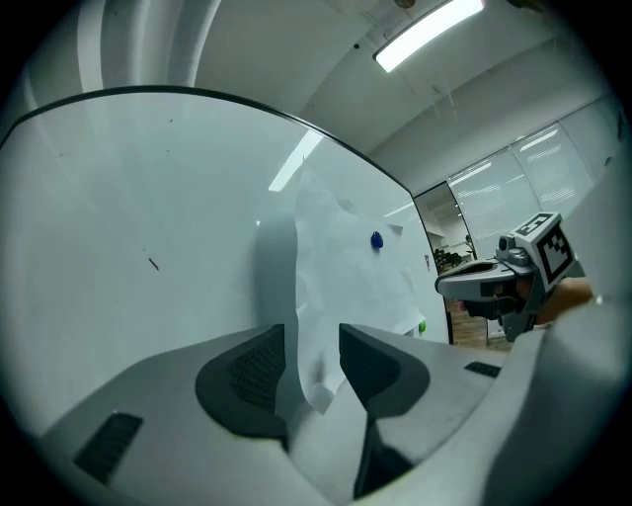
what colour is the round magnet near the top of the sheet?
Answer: dark blue
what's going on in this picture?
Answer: a gripper is reaching toward a sheet of paper stuck on a whiteboard, with another handheld gripper off to the right.
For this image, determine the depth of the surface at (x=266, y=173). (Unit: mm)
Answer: 151 mm
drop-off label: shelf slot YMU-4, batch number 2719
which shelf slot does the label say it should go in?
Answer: it should go in shelf slot YMU-4.
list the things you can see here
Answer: whiteboard, paper, magnets, two grippers, a hand, ceiling light, glass panels
